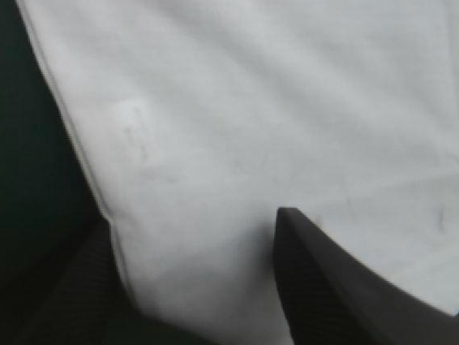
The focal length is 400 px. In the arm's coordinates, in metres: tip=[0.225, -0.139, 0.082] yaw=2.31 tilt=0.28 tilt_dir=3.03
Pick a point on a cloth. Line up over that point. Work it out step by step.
Cloth: pixel (229, 88)
Going straight down, the gripper lands at: (200, 233)
Gap right in the image ≈ 0.011 m
Gap up in the image ≈ 0.043 m
Image right, in the arm's axes = (cos(yaw), sin(yaw)) = (cos(2.31), sin(2.31)) = (-0.674, 0.739)
Image up, in the arm's axes = (-sin(yaw), cos(yaw)) = (-0.739, -0.674)
Move = gap right × image right + gap up × image up = 0.011 × (-0.674, 0.739) + 0.043 × (-0.739, -0.674) = (-0.039, -0.021) m
New position = tip + move = (0.225, -0.139) + (-0.039, -0.021) = (0.186, -0.160) m
Length of the move = √((-0.039)² + (-0.021)²) = 0.044 m
Lined up before moving (within 0.02 m)? 0.044 ≥ 0.02, so no
